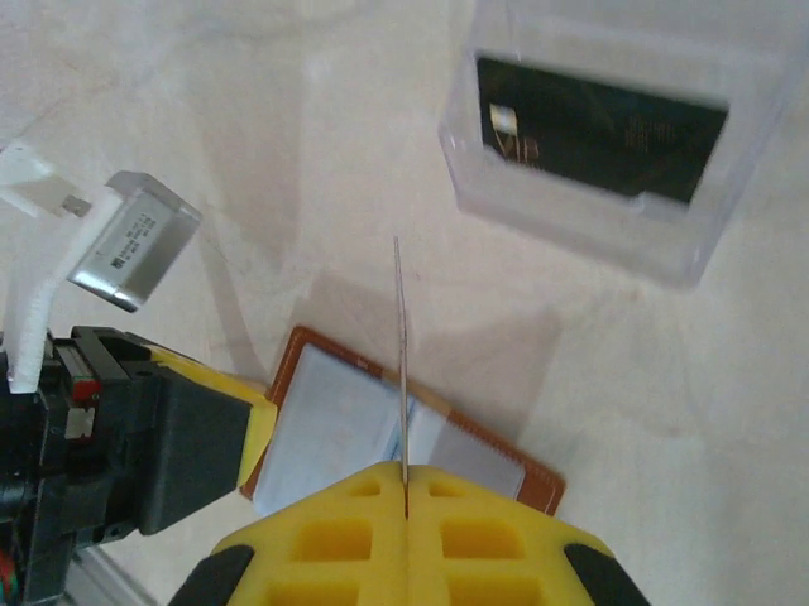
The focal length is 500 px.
1. How much does the dark credit card near (620, 139) measure along its longest side in mm?
approx. 84 millimeters
